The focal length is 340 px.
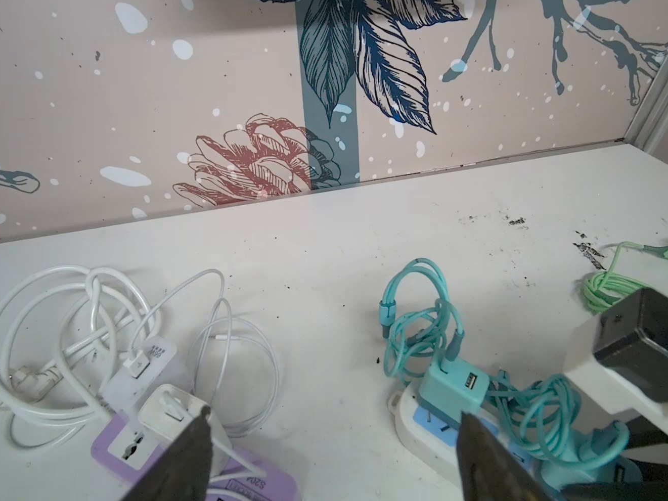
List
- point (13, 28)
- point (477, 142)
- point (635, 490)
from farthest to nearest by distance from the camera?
point (477, 142) → point (13, 28) → point (635, 490)

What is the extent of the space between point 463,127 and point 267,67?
349mm

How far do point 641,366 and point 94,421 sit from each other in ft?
1.272

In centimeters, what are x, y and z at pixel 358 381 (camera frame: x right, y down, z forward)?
(2.3, 11.5, 32.6)

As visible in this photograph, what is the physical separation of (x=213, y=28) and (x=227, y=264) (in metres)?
0.284

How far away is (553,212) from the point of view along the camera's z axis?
50.1cm

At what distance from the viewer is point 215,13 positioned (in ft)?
1.362

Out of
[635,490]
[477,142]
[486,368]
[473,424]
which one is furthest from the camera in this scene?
[477,142]

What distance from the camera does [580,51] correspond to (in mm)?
558

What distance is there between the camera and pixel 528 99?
0.592 metres

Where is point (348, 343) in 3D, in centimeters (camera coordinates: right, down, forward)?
(1.4, 8.8, 35.5)

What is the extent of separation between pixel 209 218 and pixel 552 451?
1.513ft

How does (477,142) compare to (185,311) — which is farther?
(477,142)

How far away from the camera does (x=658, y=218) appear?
19.10 inches

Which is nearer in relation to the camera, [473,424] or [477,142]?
[473,424]

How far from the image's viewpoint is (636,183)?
545 mm

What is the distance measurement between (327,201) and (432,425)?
1.113 feet

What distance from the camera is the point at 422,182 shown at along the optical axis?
1.849 ft

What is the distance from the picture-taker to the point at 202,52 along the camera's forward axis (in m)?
0.437

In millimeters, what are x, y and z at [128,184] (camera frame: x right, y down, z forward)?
(-315, -96, 514)

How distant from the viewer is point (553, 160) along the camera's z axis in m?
0.601

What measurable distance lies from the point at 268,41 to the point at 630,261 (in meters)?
0.535

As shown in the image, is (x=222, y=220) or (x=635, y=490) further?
(x=222, y=220)
